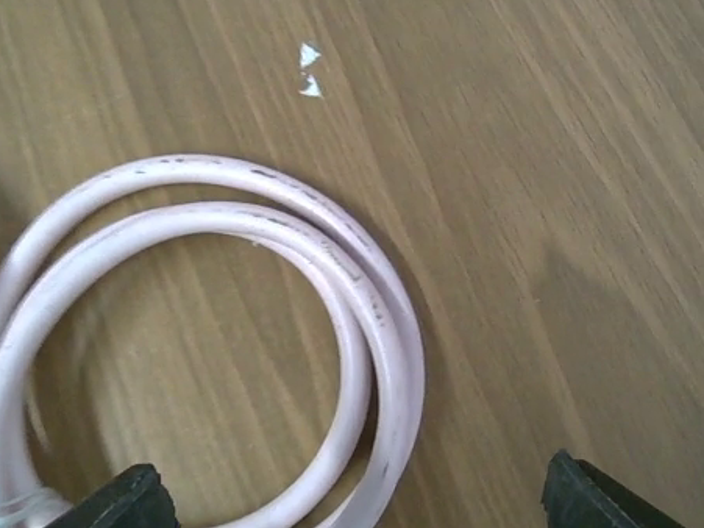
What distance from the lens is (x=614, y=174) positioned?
0.156 metres

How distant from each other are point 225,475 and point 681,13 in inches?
6.65

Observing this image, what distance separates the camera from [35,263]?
0.151 m

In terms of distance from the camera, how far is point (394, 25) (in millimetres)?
167

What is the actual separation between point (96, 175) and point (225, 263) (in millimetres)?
42

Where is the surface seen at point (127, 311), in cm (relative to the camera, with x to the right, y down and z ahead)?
(-5.6, 1.2, 15.2)

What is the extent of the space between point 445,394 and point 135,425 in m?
0.075

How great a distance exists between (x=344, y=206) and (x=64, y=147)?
7.6 centimetres

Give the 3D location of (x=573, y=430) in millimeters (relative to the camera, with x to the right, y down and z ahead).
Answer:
(52, 39, 142)

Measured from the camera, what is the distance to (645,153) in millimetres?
157

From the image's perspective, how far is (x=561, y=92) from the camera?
0.161m

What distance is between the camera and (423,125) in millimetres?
160

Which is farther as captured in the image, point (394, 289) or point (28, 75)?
point (28, 75)

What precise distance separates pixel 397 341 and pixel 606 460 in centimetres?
5.7

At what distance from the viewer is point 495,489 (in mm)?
139

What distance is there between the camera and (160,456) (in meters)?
0.143

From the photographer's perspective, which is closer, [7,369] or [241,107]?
[7,369]

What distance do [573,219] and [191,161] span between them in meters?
0.097

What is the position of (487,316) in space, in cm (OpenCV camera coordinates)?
(3.3, 1.3, 14.9)

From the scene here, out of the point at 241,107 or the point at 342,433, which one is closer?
the point at 342,433

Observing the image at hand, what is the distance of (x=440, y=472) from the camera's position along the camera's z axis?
5.54 inches
